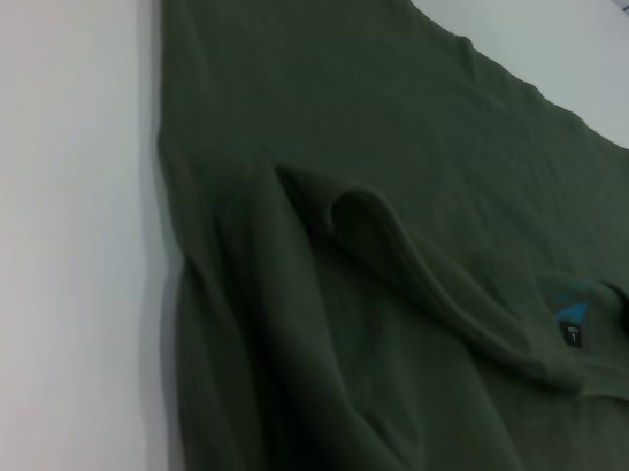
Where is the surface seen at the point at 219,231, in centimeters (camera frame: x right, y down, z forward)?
(-3.3, -0.1, 24.4)

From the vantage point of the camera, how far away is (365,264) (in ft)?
0.932

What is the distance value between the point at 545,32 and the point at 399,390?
543 millimetres

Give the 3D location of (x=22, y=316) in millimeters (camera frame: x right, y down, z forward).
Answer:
(-76, 21, 181)

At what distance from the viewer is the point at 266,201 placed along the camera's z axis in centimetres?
25.7

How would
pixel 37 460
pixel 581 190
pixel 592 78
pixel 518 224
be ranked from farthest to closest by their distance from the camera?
pixel 592 78 → pixel 581 190 → pixel 518 224 → pixel 37 460

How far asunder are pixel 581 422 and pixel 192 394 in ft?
0.706

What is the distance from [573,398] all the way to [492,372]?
6.2cm

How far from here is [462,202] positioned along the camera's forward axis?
0.382 meters

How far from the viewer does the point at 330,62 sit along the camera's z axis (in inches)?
14.48

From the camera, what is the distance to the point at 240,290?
0.235 metres

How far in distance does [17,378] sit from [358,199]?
0.144 metres

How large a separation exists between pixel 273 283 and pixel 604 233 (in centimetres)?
34.1

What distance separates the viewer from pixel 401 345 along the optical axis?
27.4cm

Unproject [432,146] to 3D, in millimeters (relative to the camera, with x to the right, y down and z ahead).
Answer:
(66, -50, 395)

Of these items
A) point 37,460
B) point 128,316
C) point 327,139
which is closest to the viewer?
point 37,460

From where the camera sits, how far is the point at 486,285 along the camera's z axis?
346mm

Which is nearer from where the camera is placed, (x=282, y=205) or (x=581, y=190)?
(x=282, y=205)

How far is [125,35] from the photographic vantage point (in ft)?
0.891

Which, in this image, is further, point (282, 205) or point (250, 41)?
point (250, 41)

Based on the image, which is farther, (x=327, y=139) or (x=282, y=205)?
(x=327, y=139)

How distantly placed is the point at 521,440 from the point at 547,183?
232mm

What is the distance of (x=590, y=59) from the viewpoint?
0.760 meters
